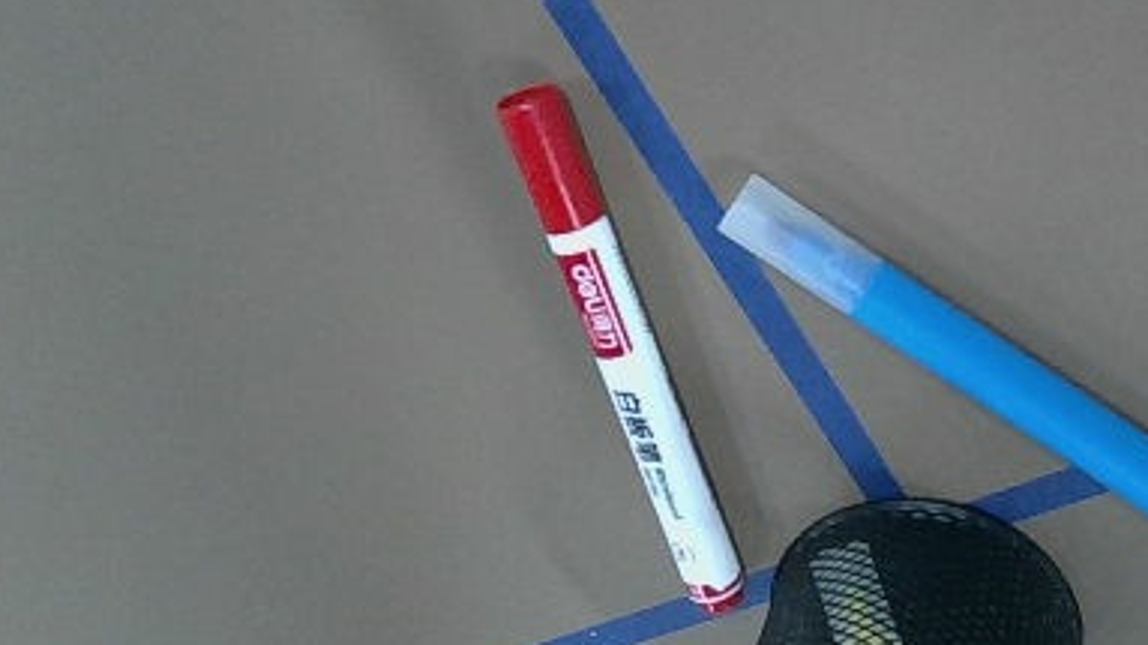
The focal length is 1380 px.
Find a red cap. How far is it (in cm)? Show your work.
Location: (535, 115)
Endpoints: (526, 91), (577, 226)
Apparent size = √((577 − 526)² + (226 − 91)²) = 144 px
Physical size ≈ 3.2 cm
Distance = focal length × physical size ÷ apparent size = 1380 × 3.2 ÷ 144 = 30.7 cm
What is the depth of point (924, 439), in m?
0.339
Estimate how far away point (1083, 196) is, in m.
0.297
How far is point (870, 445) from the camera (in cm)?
34.4
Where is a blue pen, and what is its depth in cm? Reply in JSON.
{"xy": [768, 220], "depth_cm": 30.8}
